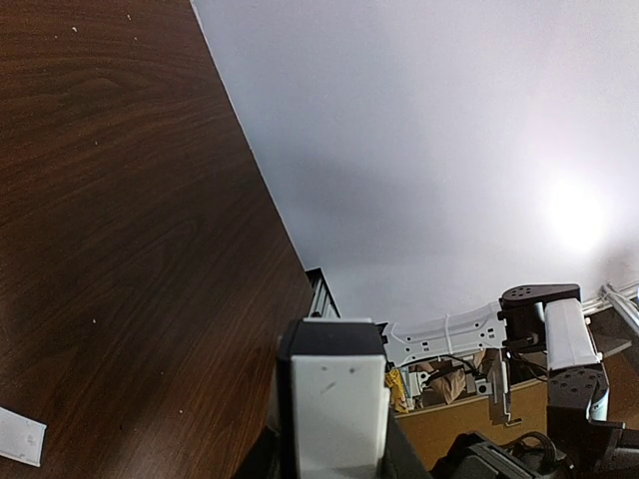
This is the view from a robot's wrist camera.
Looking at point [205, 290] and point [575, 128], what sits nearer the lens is point [205, 290].
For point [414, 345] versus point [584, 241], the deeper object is point [584, 241].
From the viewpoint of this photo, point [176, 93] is 39.7cm away.
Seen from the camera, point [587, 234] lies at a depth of 63.5cm.
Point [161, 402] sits 25.1cm from the camera.
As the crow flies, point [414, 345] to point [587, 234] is 53.4cm.
